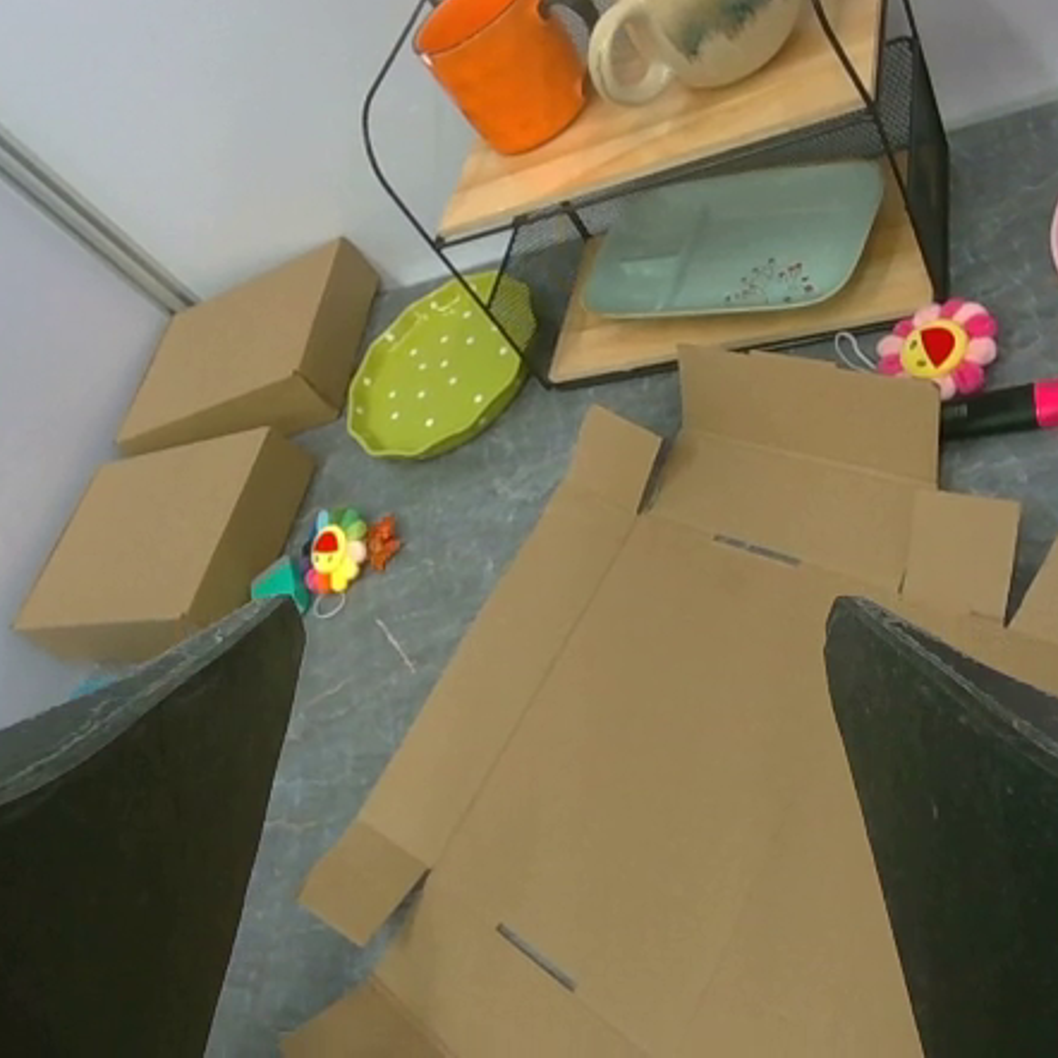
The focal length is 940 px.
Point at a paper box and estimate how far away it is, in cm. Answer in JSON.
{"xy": [259, 357], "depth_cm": 88.1}
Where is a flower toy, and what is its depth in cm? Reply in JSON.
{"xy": [946, 345], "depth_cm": 54.5}
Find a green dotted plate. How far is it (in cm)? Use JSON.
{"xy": [441, 374], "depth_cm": 80.7}
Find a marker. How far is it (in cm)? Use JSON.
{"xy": [1052, 400], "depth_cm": 49.3}
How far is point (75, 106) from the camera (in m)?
0.85
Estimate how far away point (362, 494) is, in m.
0.79
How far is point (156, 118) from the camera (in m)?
0.85
